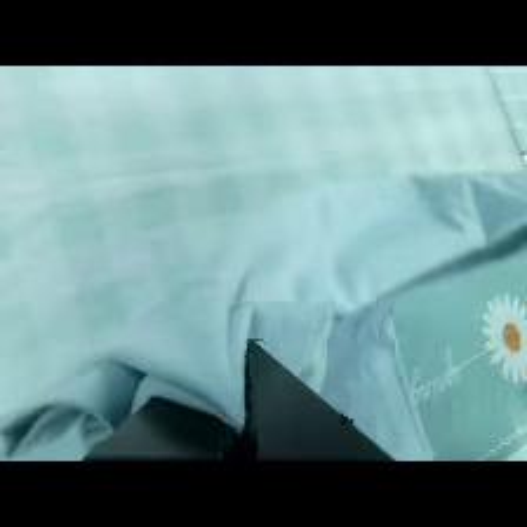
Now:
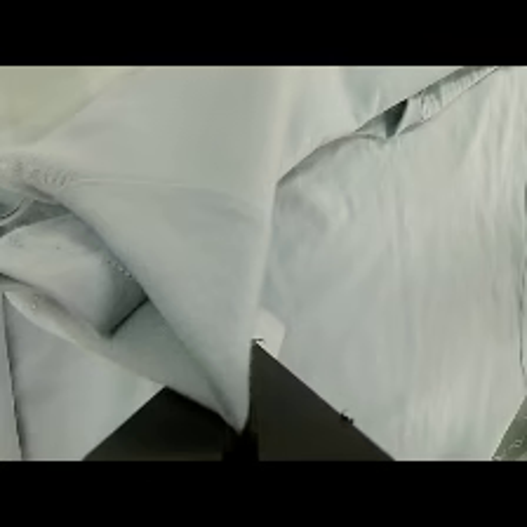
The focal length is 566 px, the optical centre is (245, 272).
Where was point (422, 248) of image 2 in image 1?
[278, 315]
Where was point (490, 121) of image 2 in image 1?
[320, 224]
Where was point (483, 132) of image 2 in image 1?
[315, 232]
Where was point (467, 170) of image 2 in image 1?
[307, 259]
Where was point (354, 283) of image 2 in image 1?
[220, 341]
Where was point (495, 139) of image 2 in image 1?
[328, 237]
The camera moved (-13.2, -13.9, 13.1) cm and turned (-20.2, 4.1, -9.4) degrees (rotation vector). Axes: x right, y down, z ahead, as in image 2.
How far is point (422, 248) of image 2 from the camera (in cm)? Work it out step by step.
In image 1: (278, 315)
Lens distortion: small
Corrected for the turn = (278, 315) rotated by (20.2, -4.1, 9.4) degrees = (247, 114)
Shift in x = 247 − 422 = -175 px
Pixels from centre = 247 − 245 = 2 px
Depth = (focal length × move right − pixels from centre × move ahead) ÷ shift = (566 × (-13.2) − 2 × 13.1) ÷ (-175) = (-7471.2 − 26.2) ÷ (-175) = -7497.4 ÷ (-175) = 42.8 cm
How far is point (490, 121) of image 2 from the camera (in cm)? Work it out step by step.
In image 1: (320, 224)
Lens distortion: small
Corrected for the turn = (320, 224) rotated by (20.2, -4.1, 9.4) degrees = (309, 21)
Shift in x = 309 − 490 = -181 px
Pixels from centre = 309 − 245 = 64 px
Depth = (focal length × move right − pixels from centre × move ahead) ÷ shift = (566 × (-13.2) − 64 × 13.1) ÷ (-181) = (-7471.2 − 838.4) ÷ (-181) = -8309.6 ÷ (-181) = 45.9 cm
